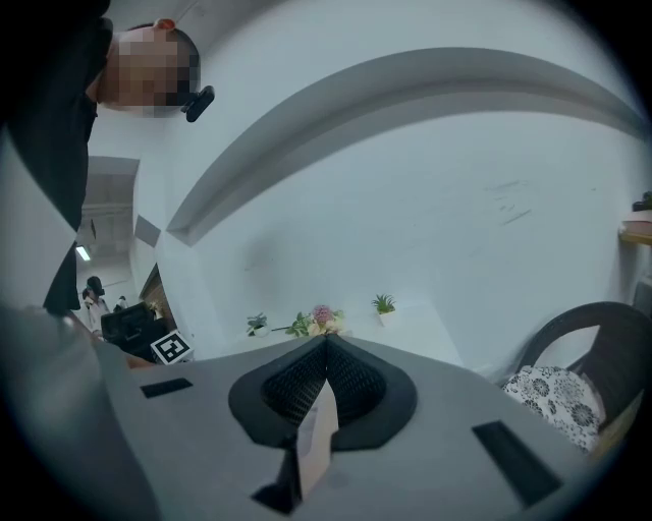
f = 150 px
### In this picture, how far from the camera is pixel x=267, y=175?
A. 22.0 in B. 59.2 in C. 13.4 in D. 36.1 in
A.

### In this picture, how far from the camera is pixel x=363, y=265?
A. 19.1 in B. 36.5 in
A.

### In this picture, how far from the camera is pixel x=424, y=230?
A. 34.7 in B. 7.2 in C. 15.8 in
C.

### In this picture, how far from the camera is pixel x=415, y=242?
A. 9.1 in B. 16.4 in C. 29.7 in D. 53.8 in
B.

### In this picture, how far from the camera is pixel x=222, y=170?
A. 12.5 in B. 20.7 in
B.

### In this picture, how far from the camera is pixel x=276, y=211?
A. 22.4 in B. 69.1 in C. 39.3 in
A.

